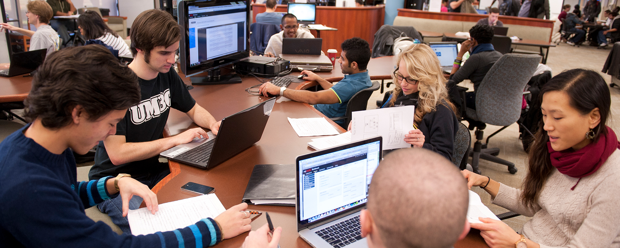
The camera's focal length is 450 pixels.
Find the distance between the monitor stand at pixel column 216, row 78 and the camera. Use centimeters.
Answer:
Approximately 249.6 centimeters.
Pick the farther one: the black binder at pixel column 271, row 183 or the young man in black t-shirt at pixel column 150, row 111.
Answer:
The young man in black t-shirt.
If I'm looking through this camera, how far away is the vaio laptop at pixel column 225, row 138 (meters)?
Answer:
Depth: 1.418 meters.
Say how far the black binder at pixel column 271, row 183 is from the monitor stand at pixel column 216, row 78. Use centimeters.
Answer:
~130.1 centimeters
